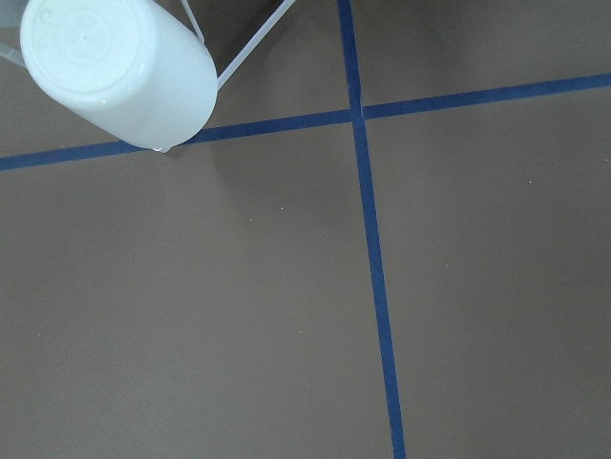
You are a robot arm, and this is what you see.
Prompt: Can you tell if pixel (50, 388) is more than 16 centimetres away from the camera? Yes or no?
Response: yes

Prompt: how far away is pixel (281, 180) from the camera in this shot
Answer in cm.
Response: around 34.4 centimetres

Prompt: Calculate the distance from pixel (452, 125) to pixel (29, 413). Answer in cm.
Response: around 41.2 centimetres

Prompt: Please report the distance between the lens and pixel (452, 125). Answer in cm.
Response: around 33.9 centimetres

Prompt: What is the Euclidean distance between pixel (585, 170) and pixel (88, 347) in cm?
Response: around 41.6 centimetres

Prompt: What is the distance between the camera and pixel (88, 347) in cm?
Response: around 35.8 centimetres

